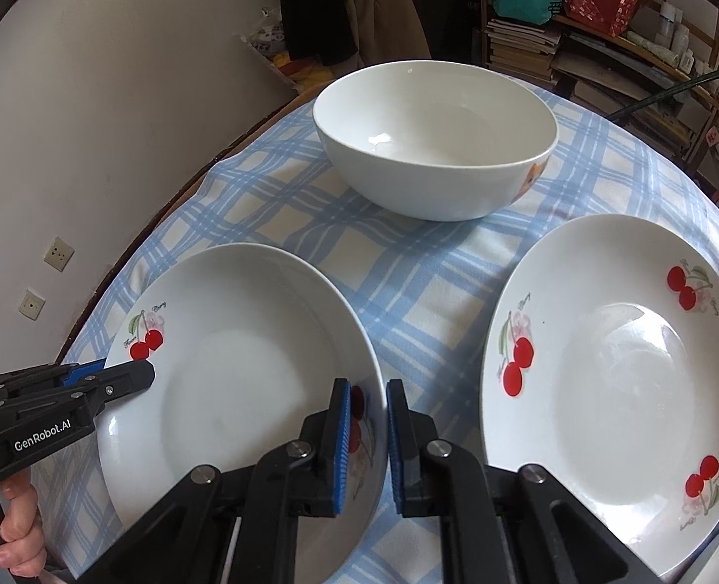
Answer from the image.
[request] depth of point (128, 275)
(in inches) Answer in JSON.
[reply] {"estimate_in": 9.2}
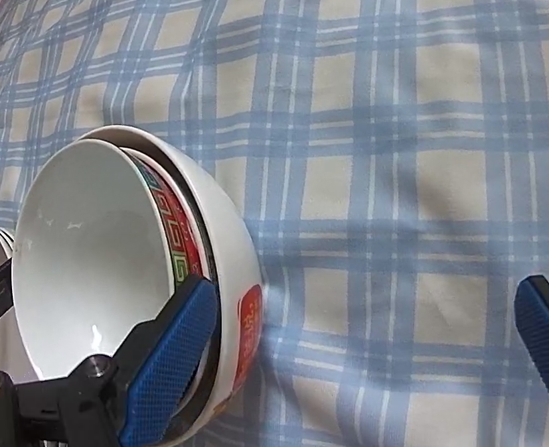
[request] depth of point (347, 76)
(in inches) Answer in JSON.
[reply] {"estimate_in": 7.0}
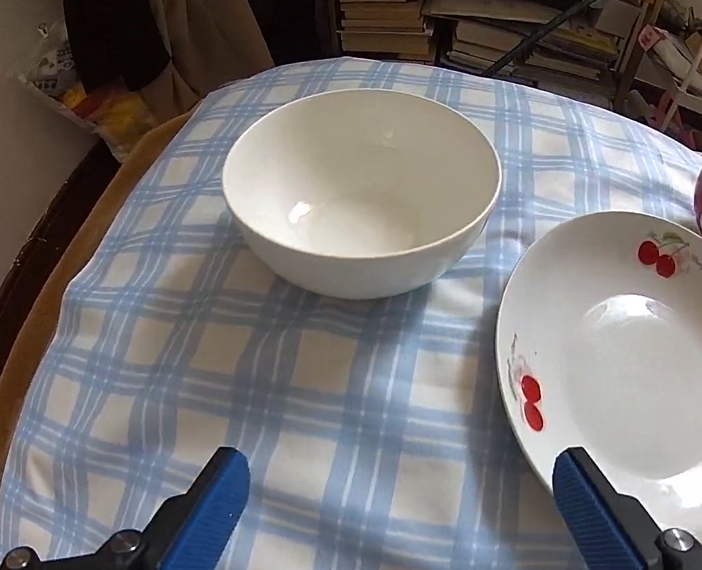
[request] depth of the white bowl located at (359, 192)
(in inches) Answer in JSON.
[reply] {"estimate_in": 10.0}
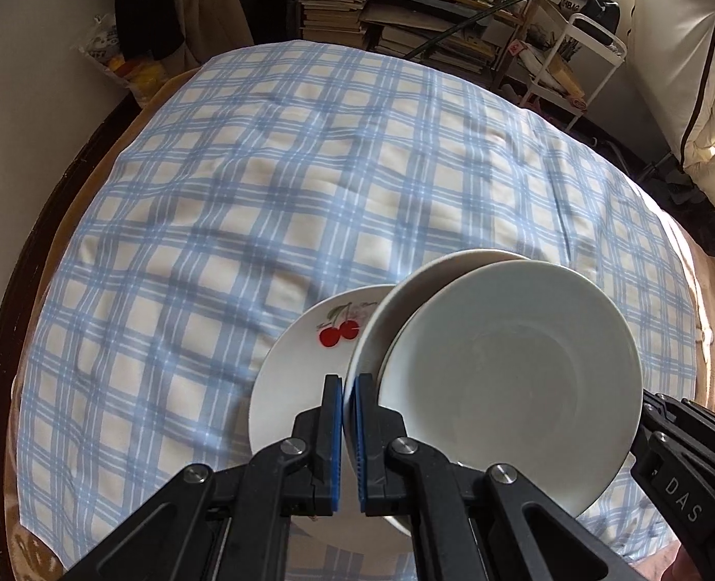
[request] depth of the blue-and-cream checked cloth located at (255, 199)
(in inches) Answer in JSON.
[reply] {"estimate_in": 10.1}
